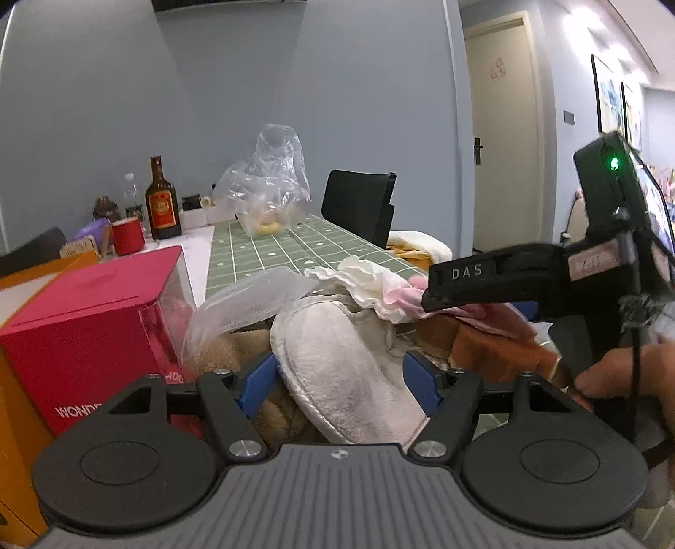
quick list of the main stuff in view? red box, cloths, plastic bags, brown bottle, chair, handheld device
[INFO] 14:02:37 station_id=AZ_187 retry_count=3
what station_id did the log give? The station_id in the log is AZ_187.
What distance separates the green checked tablecloth at (x=291, y=249) from the camera in cm? No need to be exact. Answer in JSON. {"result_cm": 60}
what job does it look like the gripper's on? picking up or sorting cloths
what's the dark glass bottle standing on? the table
Between the red cup at (x=126, y=236) and the brown bottle at (x=161, y=202), which is nearer the lens? Answer in JSON. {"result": "red cup"}
